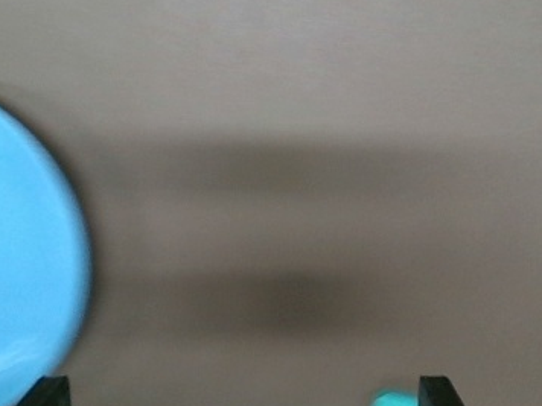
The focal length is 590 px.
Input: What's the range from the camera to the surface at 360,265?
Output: The camera is 341 mm from the surface at 360,265.
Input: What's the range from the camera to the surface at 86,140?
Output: The camera is 325 mm from the surface at 86,140.
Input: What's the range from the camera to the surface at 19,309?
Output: The camera is 339 mm from the surface at 19,309.
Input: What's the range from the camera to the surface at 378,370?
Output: The camera is 356 mm from the surface at 378,370.
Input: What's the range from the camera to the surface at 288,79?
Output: The camera is 316 mm from the surface at 288,79.
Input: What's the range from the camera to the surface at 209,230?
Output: The camera is 337 mm from the surface at 209,230.
